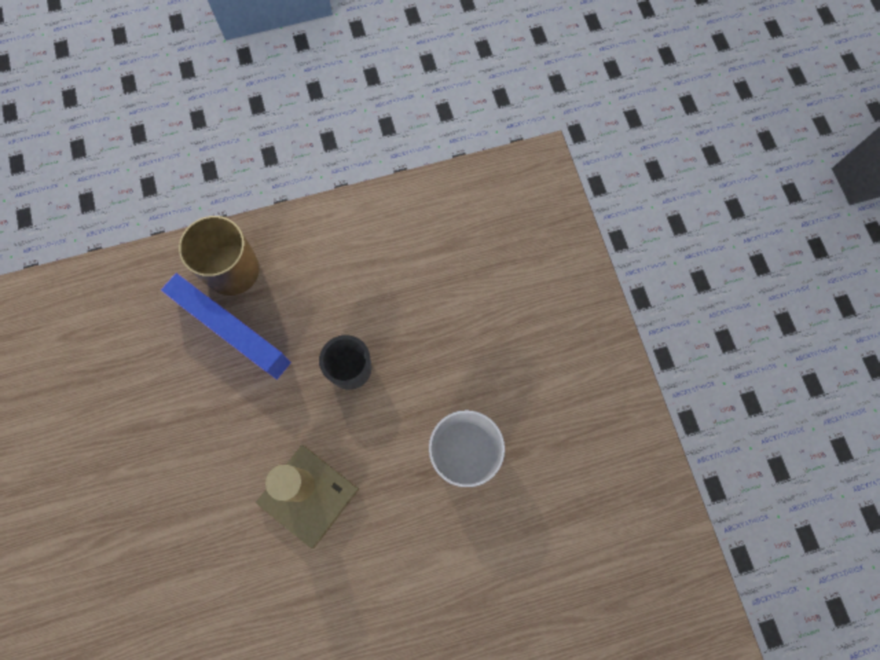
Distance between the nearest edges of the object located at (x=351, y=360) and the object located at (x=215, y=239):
4.5in
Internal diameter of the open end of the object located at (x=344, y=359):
1.7in
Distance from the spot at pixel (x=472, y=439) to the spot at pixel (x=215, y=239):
13.6in
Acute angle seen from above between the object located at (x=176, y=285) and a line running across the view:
37°
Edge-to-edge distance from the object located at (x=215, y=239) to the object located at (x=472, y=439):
9.9in
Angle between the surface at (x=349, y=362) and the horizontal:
0°
